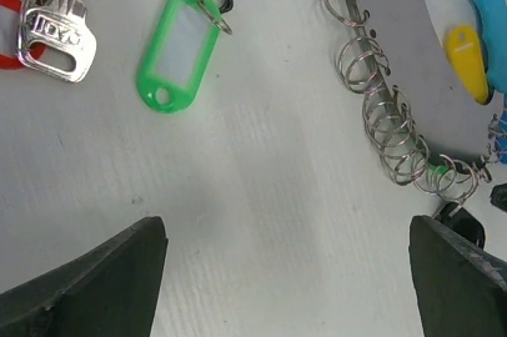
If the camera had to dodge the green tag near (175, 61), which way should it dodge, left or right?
Right
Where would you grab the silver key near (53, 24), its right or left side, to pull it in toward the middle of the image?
Right
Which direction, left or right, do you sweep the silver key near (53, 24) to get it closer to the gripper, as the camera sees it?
Right
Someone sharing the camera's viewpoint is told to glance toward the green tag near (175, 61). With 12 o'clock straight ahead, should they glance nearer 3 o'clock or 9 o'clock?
9 o'clock
